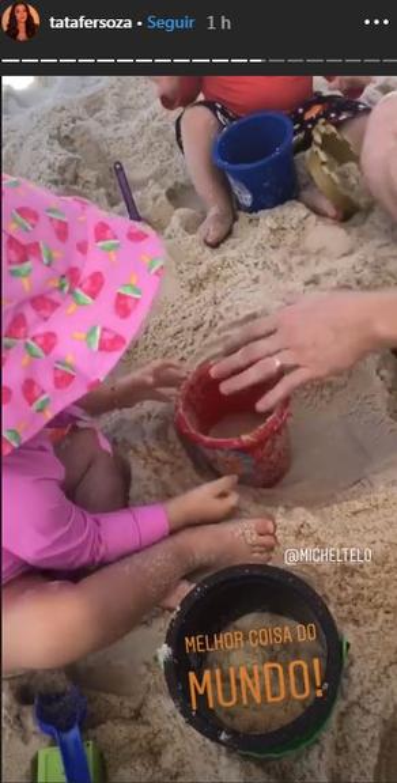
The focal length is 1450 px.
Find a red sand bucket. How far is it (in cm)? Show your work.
Position in the image: (238, 450)
Edges: (181, 390), (286, 472)
Size in the image = sqrt((286 - 181)^2 + (472 - 390)^2) = 133 px
Actual size ≈ 14.3 cm
Depth = focal length * actual size / size in the image = 1450 * 14.3 / 133 = 155.9 cm
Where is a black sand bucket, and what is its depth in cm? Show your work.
Position in the image: (253, 659)
Edges: (226, 570), (284, 755)
Size in the image = sqrt((284 - 226)^2 + (755 - 570)^2) = 194 px
Actual size ≈ 19.9 cm
Depth = focal length * actual size / size in the image = 1450 * 19.9 / 194 = 148.7 cm
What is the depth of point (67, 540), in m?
1.45
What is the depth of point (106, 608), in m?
1.47
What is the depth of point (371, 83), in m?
1.62
